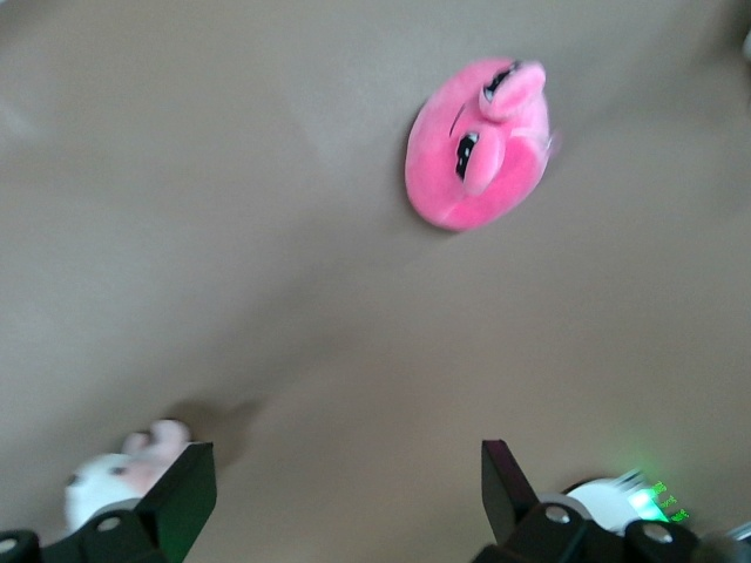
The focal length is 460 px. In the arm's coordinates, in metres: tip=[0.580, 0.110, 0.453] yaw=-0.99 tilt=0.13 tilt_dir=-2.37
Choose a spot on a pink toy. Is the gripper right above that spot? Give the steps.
Pink toy: pixel (478, 149)
Where the gripper would land: (358, 244)
Error right in the picture ≈ 0.114 m
Error up in the picture ≈ 0.115 m
Picture right, in the arm's axes = (cos(yaw), sin(yaw)) = (cos(-0.99), sin(-0.99)) = (0.549, -0.836)
Picture up, in the arm's axes = (-sin(yaw), cos(yaw)) = (0.836, 0.549)
Move = error right × picture right + error up × picture up = 0.114 × (0.549, -0.836) + 0.115 × (0.836, 0.549) = (0.159, -0.032) m
Goal = tip + move = (0.580, 0.110) + (0.159, -0.032) = (0.739, 0.078) m
Distance to move = √(0.159² + (-0.032)²) = 0.162 m
Lined up (within 0.02 m)? 0.162 ≥ 0.02, so no
